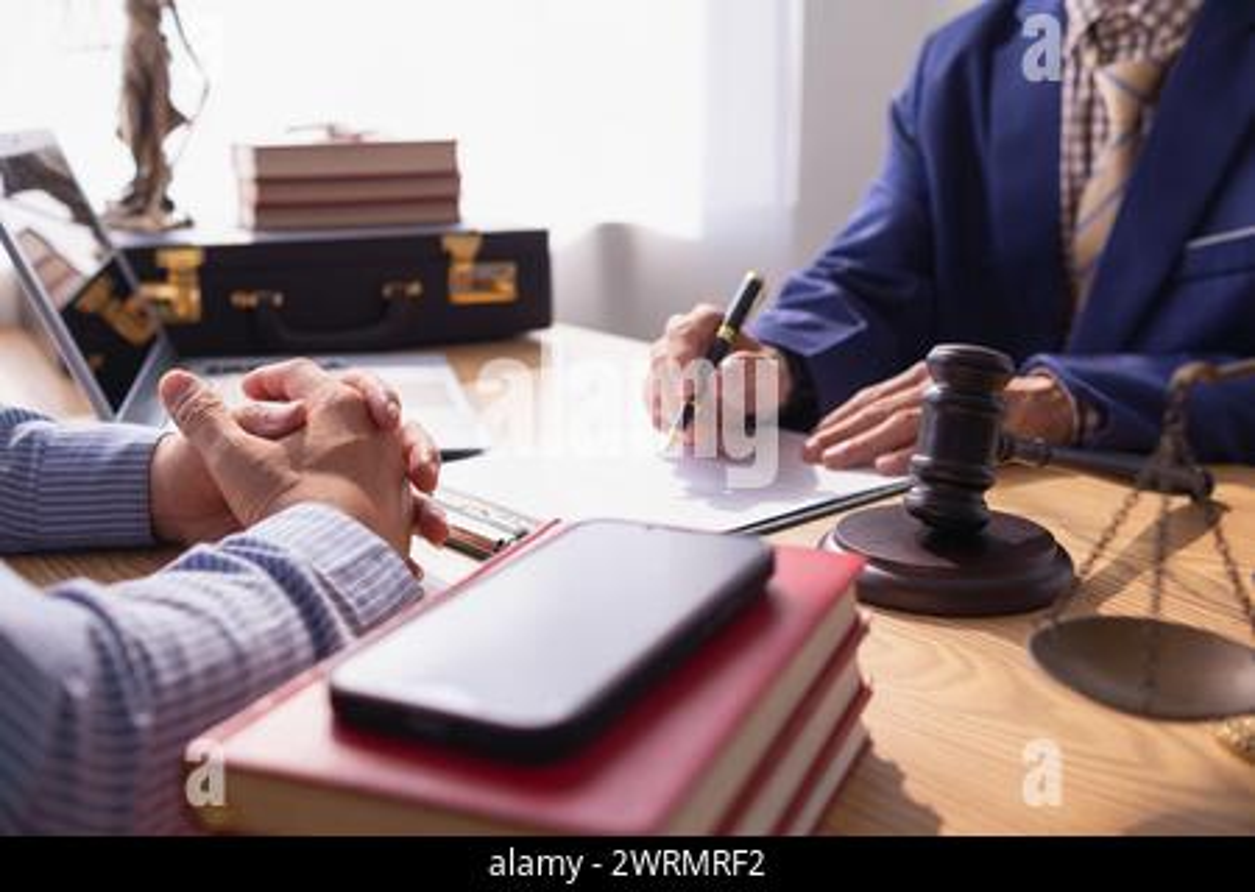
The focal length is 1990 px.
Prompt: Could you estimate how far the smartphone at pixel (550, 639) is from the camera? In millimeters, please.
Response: 655

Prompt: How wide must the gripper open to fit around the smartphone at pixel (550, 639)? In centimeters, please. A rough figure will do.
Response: 6

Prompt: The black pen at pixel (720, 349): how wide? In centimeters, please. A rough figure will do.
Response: 1

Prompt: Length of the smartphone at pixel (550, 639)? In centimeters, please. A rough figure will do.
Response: 15

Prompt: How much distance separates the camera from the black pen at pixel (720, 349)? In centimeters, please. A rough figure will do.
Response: 114

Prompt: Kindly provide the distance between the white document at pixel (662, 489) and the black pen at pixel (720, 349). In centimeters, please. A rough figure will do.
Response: 16

